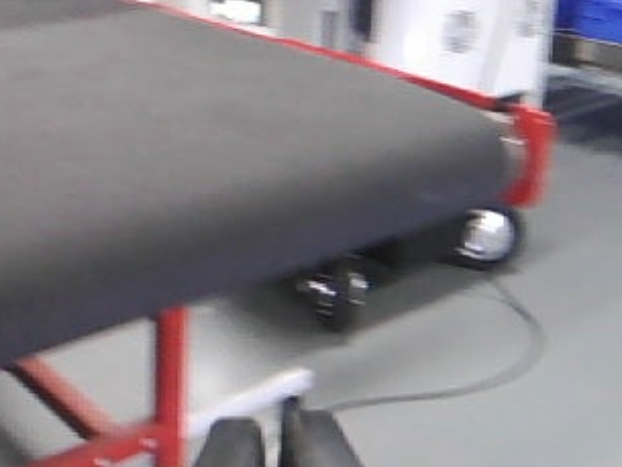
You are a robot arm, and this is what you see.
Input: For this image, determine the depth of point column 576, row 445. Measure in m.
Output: ~1.581 m
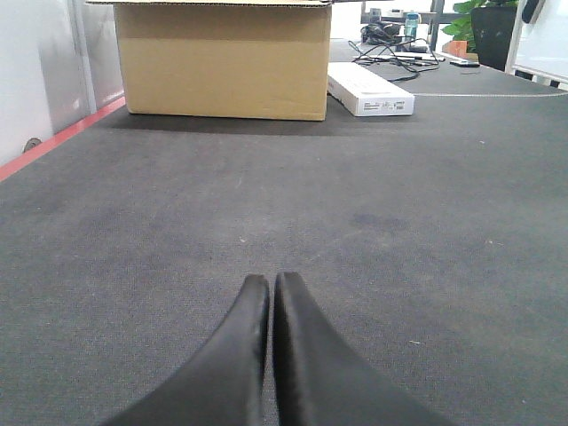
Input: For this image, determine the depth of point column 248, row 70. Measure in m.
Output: ~0.964 m
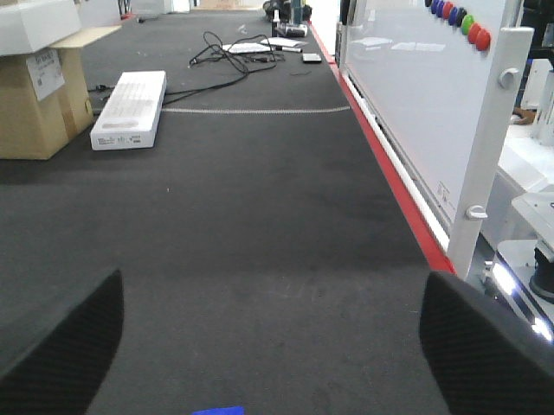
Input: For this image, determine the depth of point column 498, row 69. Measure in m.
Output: ~0.522 m
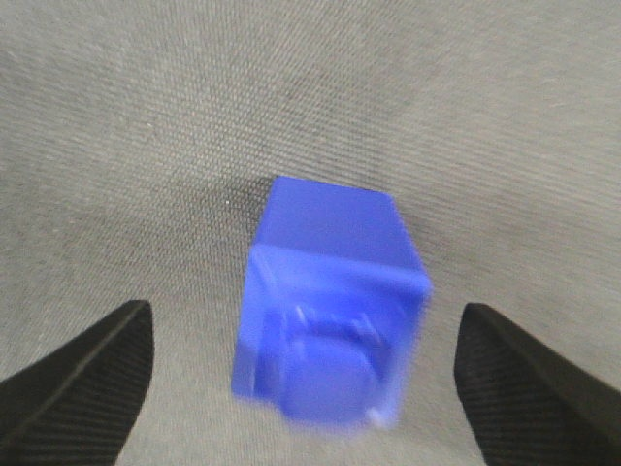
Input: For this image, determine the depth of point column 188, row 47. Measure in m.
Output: ~0.170 m
